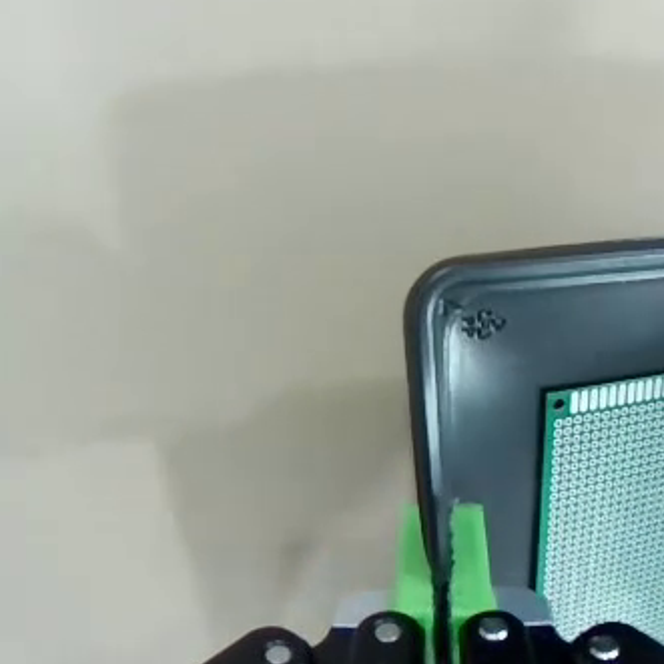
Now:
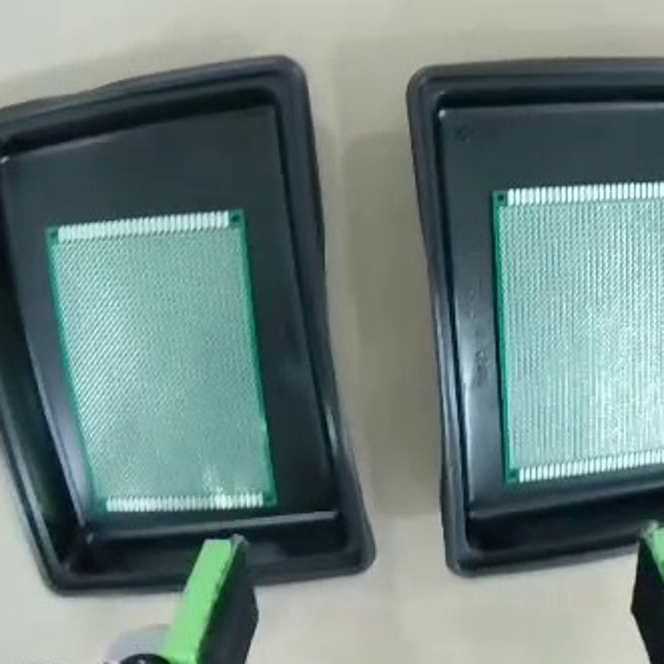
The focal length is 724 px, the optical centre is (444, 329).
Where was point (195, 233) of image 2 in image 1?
out of view
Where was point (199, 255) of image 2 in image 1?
out of view
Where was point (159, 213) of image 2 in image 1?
out of view
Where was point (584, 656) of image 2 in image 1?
out of view
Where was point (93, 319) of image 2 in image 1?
out of view
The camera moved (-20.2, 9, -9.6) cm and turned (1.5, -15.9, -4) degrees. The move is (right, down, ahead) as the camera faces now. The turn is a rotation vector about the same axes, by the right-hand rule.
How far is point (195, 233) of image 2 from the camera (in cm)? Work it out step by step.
In image 1: out of view, so can't triangulate
Depth: about 25.4 cm
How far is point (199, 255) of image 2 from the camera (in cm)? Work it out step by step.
In image 1: out of view, so can't triangulate
Depth: about 25.7 cm
